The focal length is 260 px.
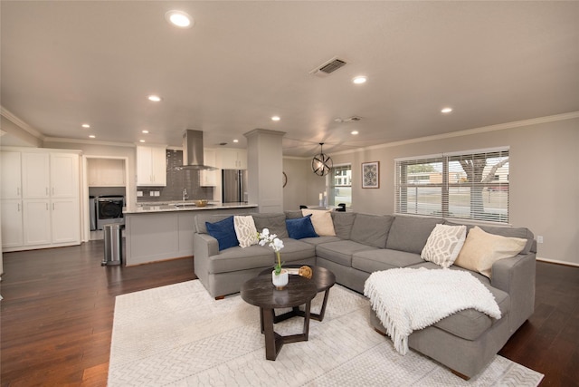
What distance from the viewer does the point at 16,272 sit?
3957 millimetres

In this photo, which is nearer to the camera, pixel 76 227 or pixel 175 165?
pixel 76 227

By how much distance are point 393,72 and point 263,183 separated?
3.14 metres

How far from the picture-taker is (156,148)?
6785 millimetres

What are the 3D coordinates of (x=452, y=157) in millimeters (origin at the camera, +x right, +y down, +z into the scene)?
(3510, -778, 5656)

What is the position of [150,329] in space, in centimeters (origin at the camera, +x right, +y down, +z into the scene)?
(-126, 123, 239)

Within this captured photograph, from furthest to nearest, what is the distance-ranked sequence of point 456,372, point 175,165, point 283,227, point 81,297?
point 175,165 → point 283,227 → point 81,297 → point 456,372

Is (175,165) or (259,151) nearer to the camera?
(259,151)

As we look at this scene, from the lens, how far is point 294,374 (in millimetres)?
1791

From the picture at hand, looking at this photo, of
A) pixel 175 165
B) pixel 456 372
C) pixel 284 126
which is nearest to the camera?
pixel 456 372

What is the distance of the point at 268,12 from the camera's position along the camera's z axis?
172 centimetres

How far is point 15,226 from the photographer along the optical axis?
202 inches

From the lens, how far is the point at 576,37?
2027 millimetres

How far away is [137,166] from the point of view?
21.4 feet

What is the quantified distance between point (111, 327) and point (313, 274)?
6.40ft

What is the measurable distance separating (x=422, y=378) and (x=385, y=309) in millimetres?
466

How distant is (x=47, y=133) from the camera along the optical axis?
544 cm

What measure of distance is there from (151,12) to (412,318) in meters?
2.73

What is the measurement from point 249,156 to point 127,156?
11.5ft

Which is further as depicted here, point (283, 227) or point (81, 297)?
point (283, 227)

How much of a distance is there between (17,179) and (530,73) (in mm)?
8135

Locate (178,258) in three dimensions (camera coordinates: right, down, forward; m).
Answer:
(-2.04, 1.20, 4.85)

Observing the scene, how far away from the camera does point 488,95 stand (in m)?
3.28
